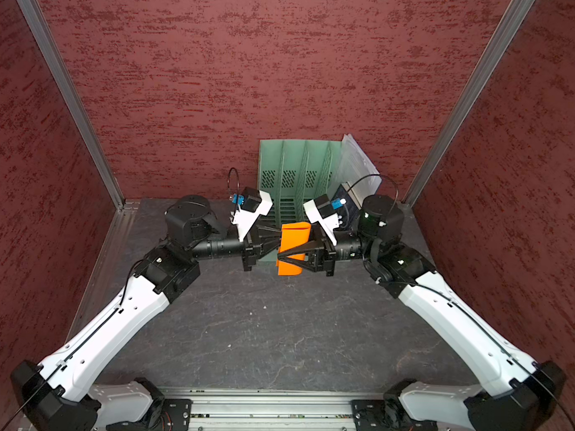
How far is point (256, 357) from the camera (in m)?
0.849
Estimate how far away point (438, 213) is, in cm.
109.1
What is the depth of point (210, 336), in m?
0.886
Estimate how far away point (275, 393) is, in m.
0.808
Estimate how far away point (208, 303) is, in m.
0.955
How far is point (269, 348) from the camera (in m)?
0.864
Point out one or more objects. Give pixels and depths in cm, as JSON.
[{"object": "white paper sheets", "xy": [357, 170], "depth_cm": 98.5}, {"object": "dark blue notebook", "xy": [340, 194], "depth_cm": 104.1}, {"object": "green file organizer", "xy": [297, 171], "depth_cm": 114.8}, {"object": "front aluminium rail", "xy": [218, 414], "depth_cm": 77.0}]
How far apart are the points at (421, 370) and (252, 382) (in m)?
0.470
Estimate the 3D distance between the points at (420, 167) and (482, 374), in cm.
88.5
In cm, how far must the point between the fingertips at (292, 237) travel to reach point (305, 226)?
3.6
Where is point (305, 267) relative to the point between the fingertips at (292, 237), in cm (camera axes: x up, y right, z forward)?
-5.8, 2.5, 0.3
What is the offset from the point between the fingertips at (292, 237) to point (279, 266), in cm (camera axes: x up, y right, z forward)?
-5.8, -2.2, 2.3
